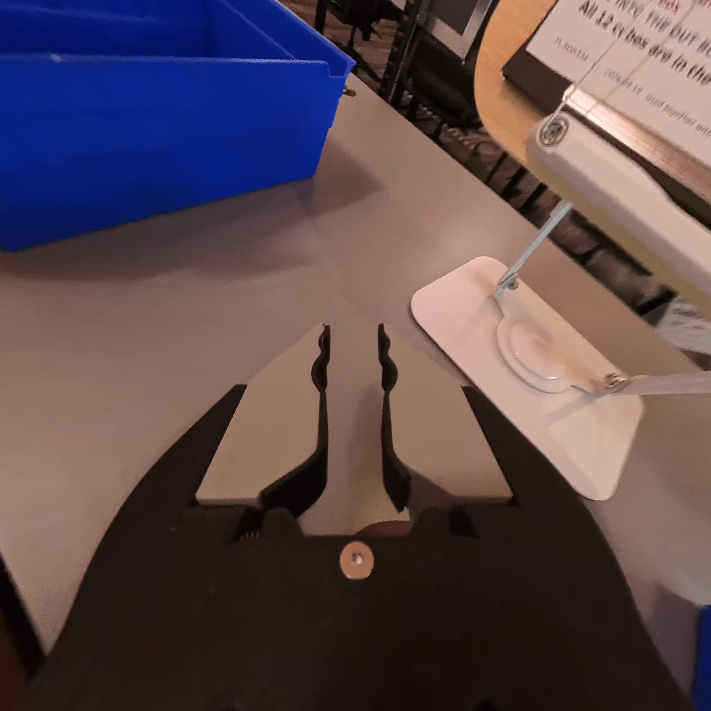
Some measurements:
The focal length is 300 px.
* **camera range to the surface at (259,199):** 29 centimeters
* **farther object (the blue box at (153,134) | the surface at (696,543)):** the surface at (696,543)
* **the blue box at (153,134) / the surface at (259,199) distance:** 10 centimeters
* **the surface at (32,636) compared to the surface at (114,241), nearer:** the surface at (32,636)
